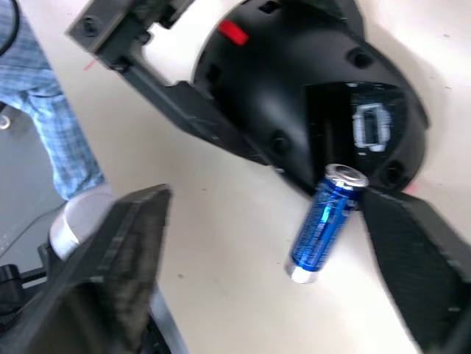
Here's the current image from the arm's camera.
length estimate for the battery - 4.8 cm
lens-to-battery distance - 9.8 cm
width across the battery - 1.2 cm
